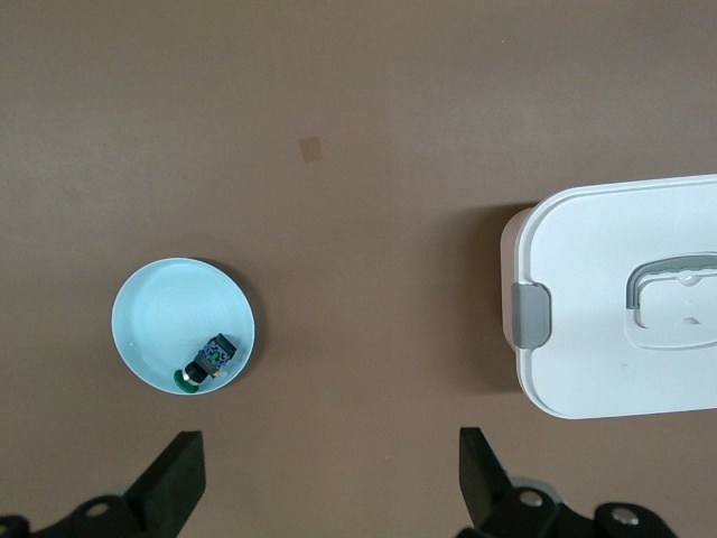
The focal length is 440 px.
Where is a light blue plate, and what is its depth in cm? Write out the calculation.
Pixel: (163, 308)
Edge pixels: (111, 326), (254, 326)
Apparent size = 254 - 111 = 143 px
Physical size ≈ 18.8 cm
Distance from the camera = focal length * physical size / apparent size = 440 * 18.8 / 143 = 57.8 cm
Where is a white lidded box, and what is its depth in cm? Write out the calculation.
Pixel: (605, 370)
Edge pixels: (607, 184), (614, 416)
Apparent size = sqrt((614 - 607)^2 + (416 - 184)^2) = 232 px
Physical size ≈ 23.7 cm
Distance from the camera = focal length * physical size / apparent size = 440 * 23.7 / 232 = 44.9 cm
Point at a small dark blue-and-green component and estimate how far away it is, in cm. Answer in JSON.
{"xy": [214, 359], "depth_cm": 55.6}
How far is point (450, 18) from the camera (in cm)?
51.9
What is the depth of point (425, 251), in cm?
56.7
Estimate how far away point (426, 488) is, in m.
0.626
